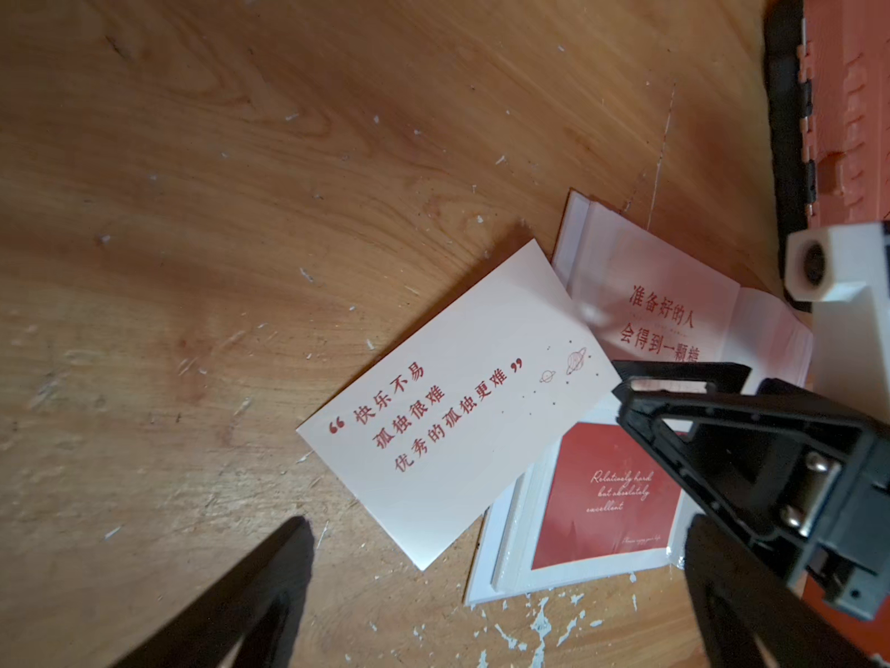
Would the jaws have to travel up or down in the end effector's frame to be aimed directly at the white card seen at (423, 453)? down
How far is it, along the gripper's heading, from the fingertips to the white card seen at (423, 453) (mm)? ~84 mm
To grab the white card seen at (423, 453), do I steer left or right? left
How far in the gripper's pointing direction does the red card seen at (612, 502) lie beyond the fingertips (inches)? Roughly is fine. ~5 in
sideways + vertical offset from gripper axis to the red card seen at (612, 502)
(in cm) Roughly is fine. 8 cm right, 15 cm down
